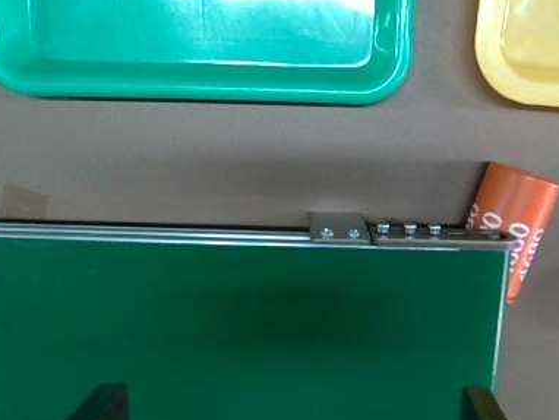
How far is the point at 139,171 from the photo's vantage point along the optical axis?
14.80 inches

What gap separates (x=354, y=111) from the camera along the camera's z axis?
0.356 meters

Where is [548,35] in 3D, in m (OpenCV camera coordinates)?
(0.167, -0.108, 0.334)

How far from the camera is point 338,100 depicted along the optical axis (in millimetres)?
332

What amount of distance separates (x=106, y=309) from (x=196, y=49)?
0.163 metres

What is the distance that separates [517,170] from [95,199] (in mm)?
268

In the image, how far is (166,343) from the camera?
0.324 m

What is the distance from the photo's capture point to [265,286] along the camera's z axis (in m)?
0.313

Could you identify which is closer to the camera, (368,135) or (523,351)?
(368,135)

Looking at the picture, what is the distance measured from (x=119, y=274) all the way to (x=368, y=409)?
0.159 meters

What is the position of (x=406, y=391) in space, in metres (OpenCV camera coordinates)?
(0.073, 0.104, 0.322)

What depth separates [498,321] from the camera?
311mm

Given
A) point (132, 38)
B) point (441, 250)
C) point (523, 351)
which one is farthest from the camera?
point (523, 351)

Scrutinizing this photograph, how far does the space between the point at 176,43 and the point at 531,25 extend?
0.723 ft

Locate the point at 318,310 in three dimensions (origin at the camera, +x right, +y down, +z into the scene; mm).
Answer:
(22, 56, 314)

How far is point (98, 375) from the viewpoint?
1.087ft

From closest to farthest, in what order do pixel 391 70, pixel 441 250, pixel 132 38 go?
pixel 441 250
pixel 391 70
pixel 132 38

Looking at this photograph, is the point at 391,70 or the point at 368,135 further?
the point at 368,135

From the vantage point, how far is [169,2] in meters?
0.349

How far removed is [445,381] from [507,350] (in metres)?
0.092

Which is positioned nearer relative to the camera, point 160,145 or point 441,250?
point 441,250

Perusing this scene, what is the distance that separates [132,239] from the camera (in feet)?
1.033

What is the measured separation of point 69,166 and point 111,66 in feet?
0.236
